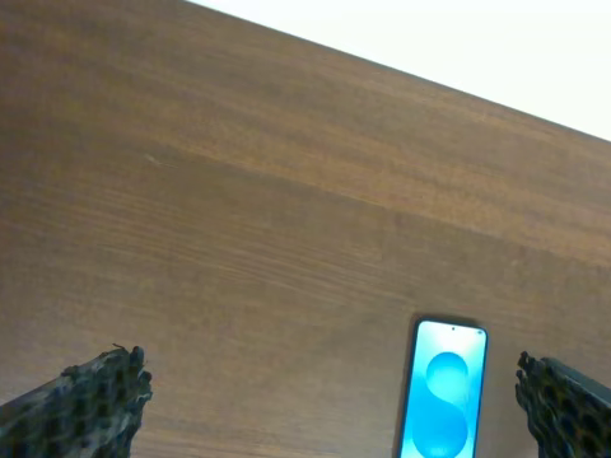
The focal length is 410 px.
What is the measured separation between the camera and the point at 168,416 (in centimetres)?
37.4

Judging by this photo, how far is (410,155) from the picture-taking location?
0.429 m

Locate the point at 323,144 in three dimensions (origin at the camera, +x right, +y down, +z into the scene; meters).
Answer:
(0.020, -0.086, 0.421)

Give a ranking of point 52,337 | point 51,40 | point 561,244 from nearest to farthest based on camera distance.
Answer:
point 52,337 → point 51,40 → point 561,244

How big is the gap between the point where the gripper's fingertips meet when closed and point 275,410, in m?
0.320

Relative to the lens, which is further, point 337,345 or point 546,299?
point 546,299

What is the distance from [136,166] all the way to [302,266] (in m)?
0.181

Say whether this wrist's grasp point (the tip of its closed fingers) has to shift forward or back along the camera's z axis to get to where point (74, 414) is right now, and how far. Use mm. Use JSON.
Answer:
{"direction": "back", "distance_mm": 19}

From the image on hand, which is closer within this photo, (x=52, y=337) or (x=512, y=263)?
(x=52, y=337)

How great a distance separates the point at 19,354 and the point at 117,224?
133mm

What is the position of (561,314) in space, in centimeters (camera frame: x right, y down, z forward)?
(27.9, 9.4, 42.4)

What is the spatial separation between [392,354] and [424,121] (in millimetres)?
246

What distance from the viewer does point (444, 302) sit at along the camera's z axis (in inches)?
16.26

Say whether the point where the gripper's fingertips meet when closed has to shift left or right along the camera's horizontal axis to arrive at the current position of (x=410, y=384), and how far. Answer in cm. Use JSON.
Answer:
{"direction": "right", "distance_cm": 9.5}

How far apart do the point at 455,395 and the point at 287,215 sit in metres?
0.242

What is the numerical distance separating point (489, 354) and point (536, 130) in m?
0.257

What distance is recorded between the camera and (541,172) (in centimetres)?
44.3

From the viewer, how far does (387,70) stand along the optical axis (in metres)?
0.438

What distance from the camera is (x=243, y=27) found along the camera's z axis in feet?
1.403

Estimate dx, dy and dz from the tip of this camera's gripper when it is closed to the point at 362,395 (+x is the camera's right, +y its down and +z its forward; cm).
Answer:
(4.7, 12.6, 29.8)

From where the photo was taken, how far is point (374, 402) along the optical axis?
39.3 centimetres

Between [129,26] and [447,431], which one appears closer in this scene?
[447,431]

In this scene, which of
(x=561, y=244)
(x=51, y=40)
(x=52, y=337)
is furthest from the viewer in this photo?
(x=561, y=244)

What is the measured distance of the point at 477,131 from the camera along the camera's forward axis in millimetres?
441

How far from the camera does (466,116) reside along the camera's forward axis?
442mm

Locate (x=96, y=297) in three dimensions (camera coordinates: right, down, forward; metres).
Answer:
(-0.184, 0.060, 0.381)

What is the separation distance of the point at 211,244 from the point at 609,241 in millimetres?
437
